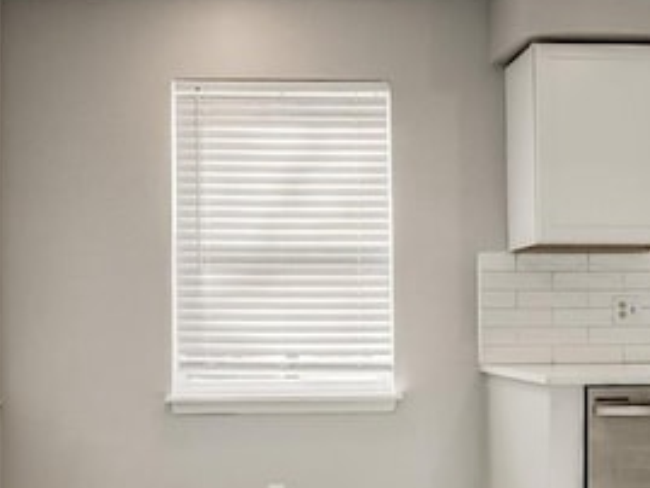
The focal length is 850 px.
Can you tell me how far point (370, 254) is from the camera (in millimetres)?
3734

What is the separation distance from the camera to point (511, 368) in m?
3.50

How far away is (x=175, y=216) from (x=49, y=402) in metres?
0.97

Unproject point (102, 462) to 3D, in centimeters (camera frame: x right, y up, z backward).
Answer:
(-95, -94, -347)

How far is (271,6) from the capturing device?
12.3 ft

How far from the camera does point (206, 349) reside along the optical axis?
359cm

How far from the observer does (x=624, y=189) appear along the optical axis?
11.5 feet

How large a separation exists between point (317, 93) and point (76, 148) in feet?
3.51

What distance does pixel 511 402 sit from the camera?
3.46 metres

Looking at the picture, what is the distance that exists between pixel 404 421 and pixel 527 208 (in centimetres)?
102

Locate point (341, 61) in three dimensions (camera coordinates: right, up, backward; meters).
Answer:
(0.06, 0.78, -3.78)

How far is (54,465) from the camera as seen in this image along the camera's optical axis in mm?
3440

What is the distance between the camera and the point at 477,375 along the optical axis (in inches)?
148

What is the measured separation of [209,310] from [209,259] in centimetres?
22

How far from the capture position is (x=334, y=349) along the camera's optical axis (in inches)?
145

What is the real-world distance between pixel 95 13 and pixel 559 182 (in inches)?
80.4

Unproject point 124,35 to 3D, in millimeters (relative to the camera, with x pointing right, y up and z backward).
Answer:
(-867, 890, -3647)

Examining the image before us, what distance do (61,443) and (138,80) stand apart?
1.59 meters
